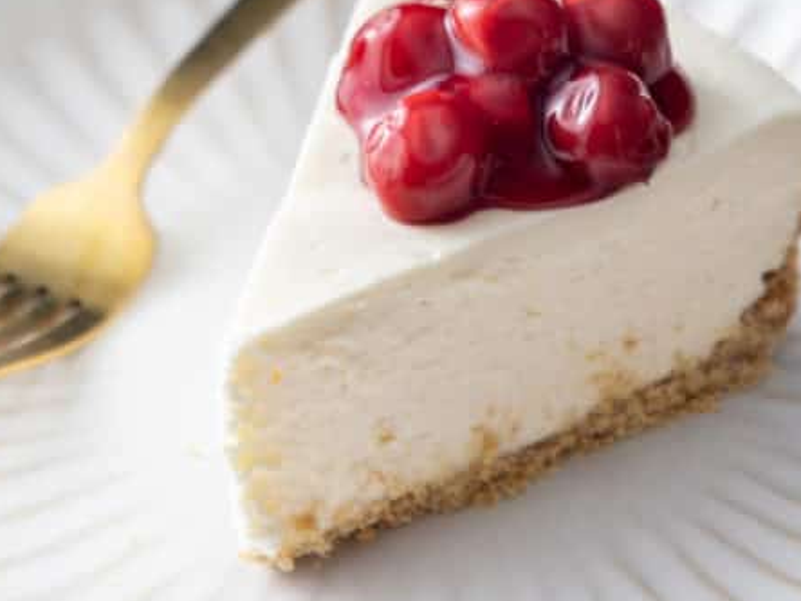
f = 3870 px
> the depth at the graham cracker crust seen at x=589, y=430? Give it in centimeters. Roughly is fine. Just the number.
61
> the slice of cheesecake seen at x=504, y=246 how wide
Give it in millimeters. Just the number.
74
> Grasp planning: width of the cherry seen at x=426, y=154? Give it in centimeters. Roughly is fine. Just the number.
2
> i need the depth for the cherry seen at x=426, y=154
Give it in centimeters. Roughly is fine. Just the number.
58
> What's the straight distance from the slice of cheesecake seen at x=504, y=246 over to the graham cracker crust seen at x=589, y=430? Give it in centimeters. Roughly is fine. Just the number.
4
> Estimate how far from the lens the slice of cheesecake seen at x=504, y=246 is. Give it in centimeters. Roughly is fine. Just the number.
59
